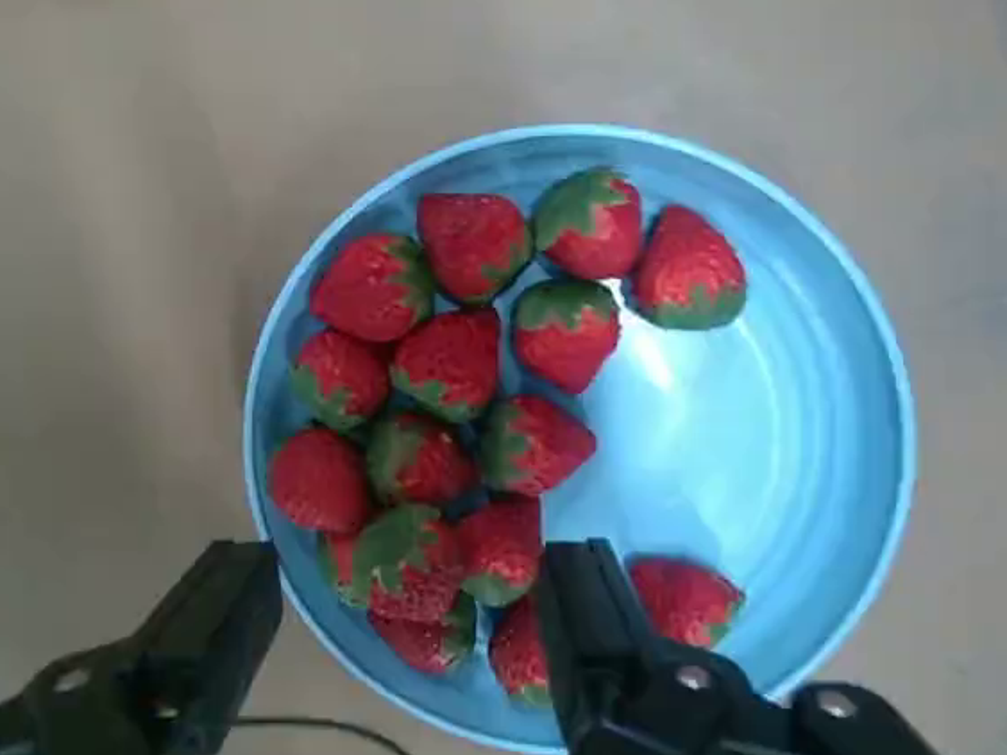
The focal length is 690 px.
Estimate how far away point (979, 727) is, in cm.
23.5
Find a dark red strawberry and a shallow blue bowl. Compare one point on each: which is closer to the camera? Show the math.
Dark red strawberry: at (689, 274), depth ≈ 18.6 cm
Shallow blue bowl: at (757, 453), depth ≈ 21.9 cm
Comparison: 18.6 < 21.9
Answer: dark red strawberry
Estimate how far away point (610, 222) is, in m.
0.18
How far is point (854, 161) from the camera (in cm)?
20.5
